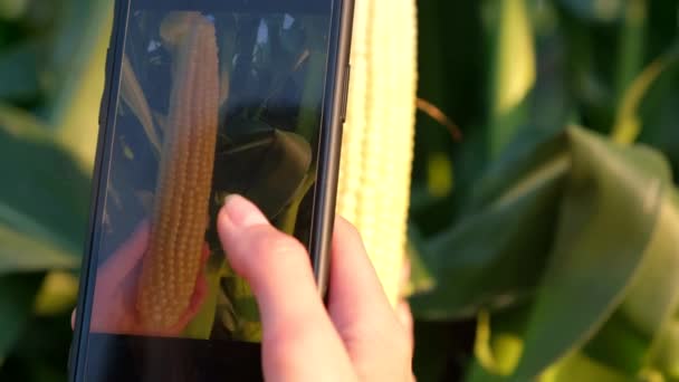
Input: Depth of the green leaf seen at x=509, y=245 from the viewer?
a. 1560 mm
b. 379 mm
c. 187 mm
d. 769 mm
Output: d. 769 mm
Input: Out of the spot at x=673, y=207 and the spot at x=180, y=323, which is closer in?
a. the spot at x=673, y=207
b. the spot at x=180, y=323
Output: b. the spot at x=180, y=323
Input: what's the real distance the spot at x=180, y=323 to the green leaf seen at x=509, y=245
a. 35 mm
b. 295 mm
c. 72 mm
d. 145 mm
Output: b. 295 mm
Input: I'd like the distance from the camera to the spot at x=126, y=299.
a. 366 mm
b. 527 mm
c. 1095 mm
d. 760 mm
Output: b. 527 mm
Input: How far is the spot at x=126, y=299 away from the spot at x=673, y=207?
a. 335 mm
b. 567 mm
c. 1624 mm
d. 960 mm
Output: a. 335 mm
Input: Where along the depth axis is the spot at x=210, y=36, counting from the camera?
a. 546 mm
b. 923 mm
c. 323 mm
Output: a. 546 mm
